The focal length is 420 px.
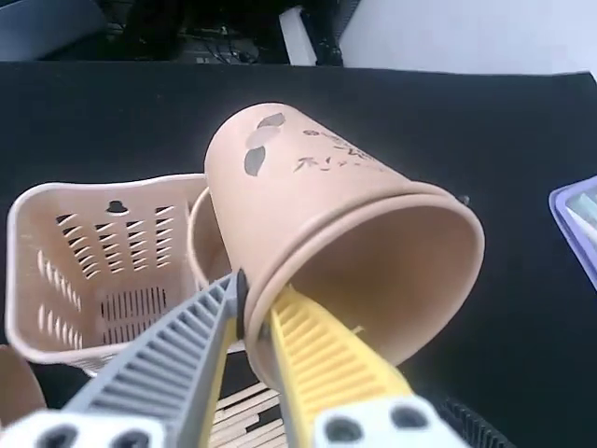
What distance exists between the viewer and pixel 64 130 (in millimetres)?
462

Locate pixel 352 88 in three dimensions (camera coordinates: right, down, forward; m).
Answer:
(0.093, -0.191, 0.621)

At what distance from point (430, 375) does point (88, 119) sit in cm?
45.7

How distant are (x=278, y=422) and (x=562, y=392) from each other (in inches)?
12.98

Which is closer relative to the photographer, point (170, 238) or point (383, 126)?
point (170, 238)

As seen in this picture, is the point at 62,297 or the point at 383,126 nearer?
the point at 62,297

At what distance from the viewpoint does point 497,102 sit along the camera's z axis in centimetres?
68.9

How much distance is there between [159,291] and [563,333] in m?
0.455

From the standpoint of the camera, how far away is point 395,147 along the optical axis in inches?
23.11

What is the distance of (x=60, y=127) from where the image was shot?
1.516 feet

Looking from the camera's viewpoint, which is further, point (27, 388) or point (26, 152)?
point (26, 152)

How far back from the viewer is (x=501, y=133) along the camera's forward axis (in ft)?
2.143

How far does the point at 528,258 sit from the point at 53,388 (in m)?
0.535

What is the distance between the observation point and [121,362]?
0.287ft

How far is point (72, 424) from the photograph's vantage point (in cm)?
6.9

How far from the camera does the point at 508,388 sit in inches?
17.55

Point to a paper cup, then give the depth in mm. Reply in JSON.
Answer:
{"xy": [344, 210], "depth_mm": 113}

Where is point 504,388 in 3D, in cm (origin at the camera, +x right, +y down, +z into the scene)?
(22.5, 17.7, 44.5)
